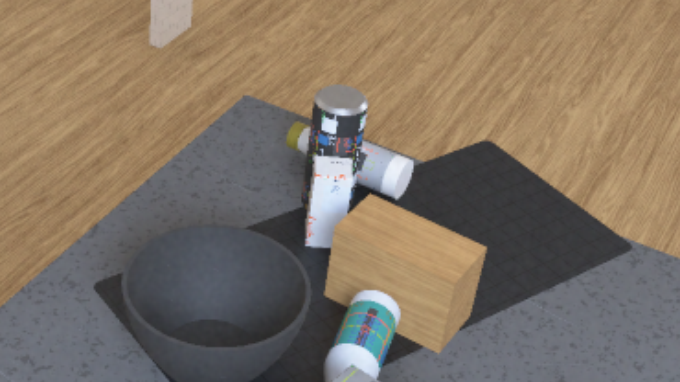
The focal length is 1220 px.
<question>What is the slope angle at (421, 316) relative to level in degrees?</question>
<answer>around 90 degrees</answer>
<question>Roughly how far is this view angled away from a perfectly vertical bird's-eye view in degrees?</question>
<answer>around 54 degrees</answer>
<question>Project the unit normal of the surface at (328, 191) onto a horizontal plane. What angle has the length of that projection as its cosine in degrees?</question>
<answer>around 0 degrees</answer>
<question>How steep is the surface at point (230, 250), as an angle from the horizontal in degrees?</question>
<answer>around 75 degrees</answer>
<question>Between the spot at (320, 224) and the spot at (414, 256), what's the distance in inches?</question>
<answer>around 5.5 inches</answer>
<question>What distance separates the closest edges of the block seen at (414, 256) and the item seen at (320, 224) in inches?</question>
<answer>around 0.9 inches</answer>
